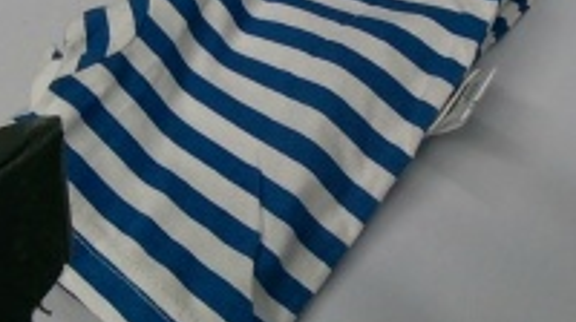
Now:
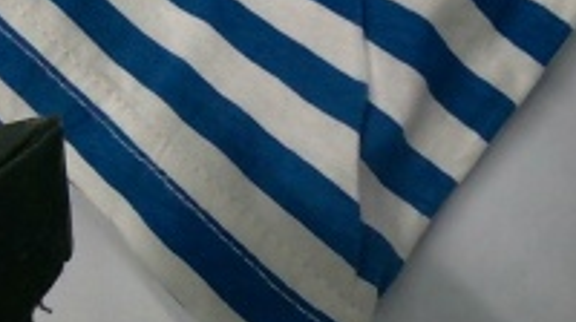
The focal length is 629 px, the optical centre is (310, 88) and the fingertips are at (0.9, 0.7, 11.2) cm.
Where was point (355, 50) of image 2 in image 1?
[254, 212]
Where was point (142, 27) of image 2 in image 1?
[123, 196]
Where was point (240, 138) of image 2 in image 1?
[183, 265]
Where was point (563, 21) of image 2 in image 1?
[373, 197]
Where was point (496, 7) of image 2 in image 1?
[337, 189]
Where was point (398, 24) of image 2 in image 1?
[280, 198]
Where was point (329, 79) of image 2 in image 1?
[239, 229]
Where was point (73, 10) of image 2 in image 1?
[80, 184]
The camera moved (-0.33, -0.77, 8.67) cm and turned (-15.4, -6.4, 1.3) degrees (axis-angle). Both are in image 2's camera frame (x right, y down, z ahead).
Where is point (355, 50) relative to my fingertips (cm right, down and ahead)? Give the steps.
Same point in image 1: (254, 212)
Lens distortion: small
With the camera's turn undone = (254, 212) rotated by (15.4, 6.4, -1.3) degrees = (326, 41)
Disparity in x = 326 - 355 = -29 px
Pixels from centre = 326 - 310 = 16 px
Depth = (focal length * move right - pixels from centre * move ahead) / disparity = (629 * (-0.33) - 16 * 8.67) / (-29) = (-207.57 - 138.72) / (-29) = -346.29 / (-29) = 11.9 cm
Right of the camera = (x - centre x) * depth / focal length = (355 - 310) * 11.9 / 629 = 0.9 cm
Down from the camera = (y - centre y) * depth / focal length = (50 - 88) * 11.9 / 629 = -0.7 cm
From the fingertips = (right, down, depth) - fingertips = (0.9, -0.7, 11.9) - (0.9, 0.7, 11.2) = (0.0, -1.4, 0.7) cm
Between the fingers? maybe
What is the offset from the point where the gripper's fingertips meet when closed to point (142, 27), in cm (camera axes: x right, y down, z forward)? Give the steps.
Same point in image 1: (123, 196)
Lens distortion: small
With the camera's turn undone = (123, 196) rotated by (15.4, 6.4, -1.3) degrees = (200, 28)
Disparity in x = 200 - 142 = 58 px
Pixels from centre = 200 - 310 = -110 px
Depth = (focal length * move right - pixels from centre * move ahead) / disparity = (629 * (-0.33) - (-110) * 8.67) / 58 = (-207.57 - (-953.7)) / 58 = 746.13 / 58 = 12.9 cm
Right of the camera = (x - centre x) * depth / focal length = (142 - 310) * 12.9 / 629 = -3.4 cm
Down from the camera = (y - centre y) * depth / focal length = (27 - 88) * 12.9 / 629 = -1.3 cm
From the fingertips = (right, down, depth) - fingertips = (-3.4, -1.3, 12.9) - (0.9, 0.7, 11.2) = (-4.3, -2.0, 1.7) cm
Between the fingers? no
